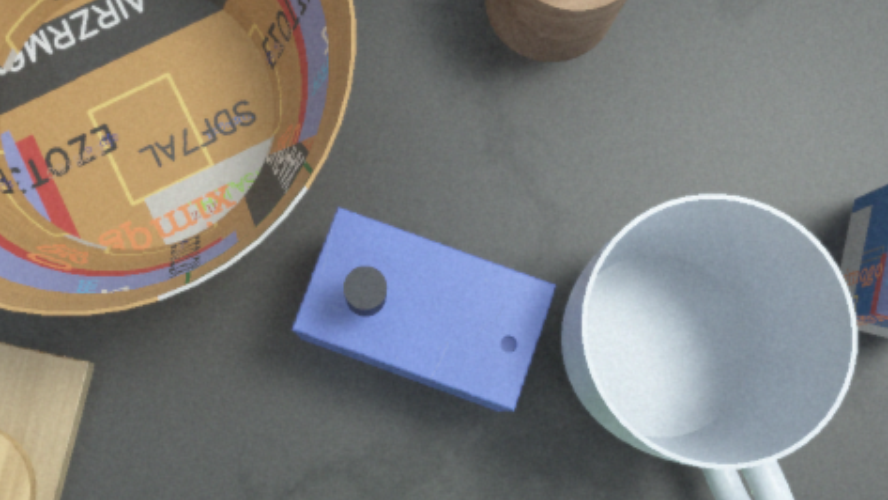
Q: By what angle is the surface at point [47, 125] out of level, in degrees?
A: 0
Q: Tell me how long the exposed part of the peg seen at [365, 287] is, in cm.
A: 2.2
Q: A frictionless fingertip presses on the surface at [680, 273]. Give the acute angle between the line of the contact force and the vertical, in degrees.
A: 0
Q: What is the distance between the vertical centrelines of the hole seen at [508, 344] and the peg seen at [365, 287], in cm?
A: 4.6
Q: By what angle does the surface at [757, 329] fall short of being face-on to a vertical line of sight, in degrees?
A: 77
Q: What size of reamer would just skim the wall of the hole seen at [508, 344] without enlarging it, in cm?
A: 0.5
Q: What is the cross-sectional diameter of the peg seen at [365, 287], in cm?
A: 1.3
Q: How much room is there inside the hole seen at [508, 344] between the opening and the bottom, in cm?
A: 0.4
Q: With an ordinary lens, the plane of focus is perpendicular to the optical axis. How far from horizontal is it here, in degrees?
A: 10
